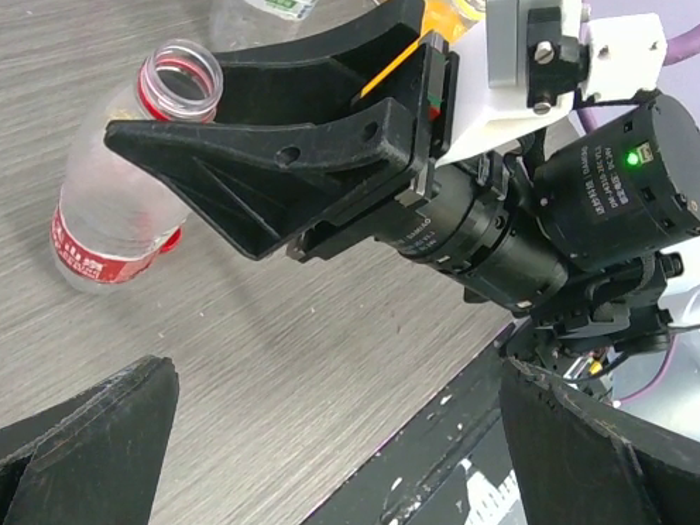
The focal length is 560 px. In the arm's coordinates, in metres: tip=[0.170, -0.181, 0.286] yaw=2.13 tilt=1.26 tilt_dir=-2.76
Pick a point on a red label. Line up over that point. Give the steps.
Red label: at (96, 267)
Going straight down, the gripper lands at: (144, 443)
Gap right in the picture ≈ -0.051 m
Gap up in the picture ≈ 0.091 m
Picture right, in the arm's axes = (cos(yaw), sin(yaw)) = (cos(2.13), sin(2.13)) = (-0.531, 0.848)
Picture up, in the arm's axes = (-sin(yaw), cos(yaw)) = (-0.848, -0.531)
Move = gap right · picture right + gap up · picture up = -0.051 · (-0.531, 0.848) + 0.091 · (-0.848, -0.531) = (-0.050, -0.092) m
Target = tip + move = (0.170, -0.181) + (-0.050, -0.092) = (0.120, -0.273) m
Distance to move = √((-0.050)² + (-0.092)²) = 0.105 m
Lined up to begin with (within 0.02 m)? 0.105 ≥ 0.02, so no
